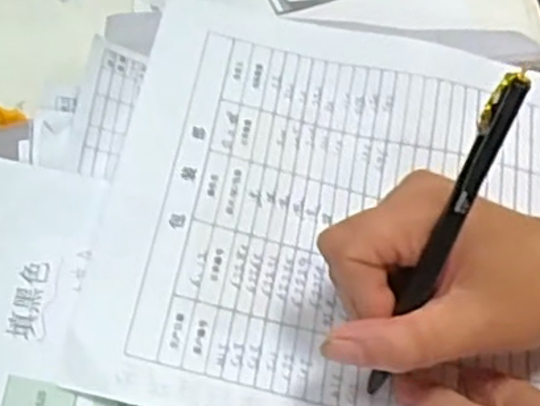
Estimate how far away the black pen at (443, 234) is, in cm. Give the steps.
Edge pixels: (530, 88), (367, 385)
True size across the view ~ 12.5 cm
Apparent size = sqrt((530 - 367)**2 + (385 - 88)**2) = 339 px
Focal length ~ 810 px
Depth = focal length * true size / apparent size = 810 * 12.5 / 339 = 29.9 cm
